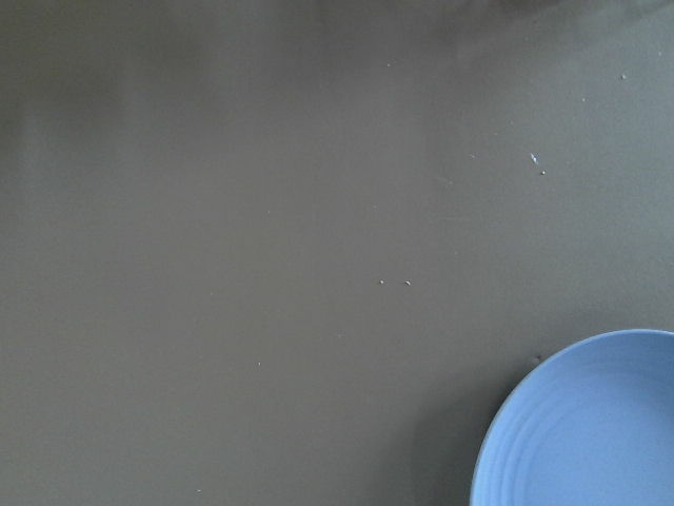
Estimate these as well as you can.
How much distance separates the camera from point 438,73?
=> 34.9 cm
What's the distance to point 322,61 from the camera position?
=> 34.4 cm
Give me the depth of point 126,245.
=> 32.0 cm
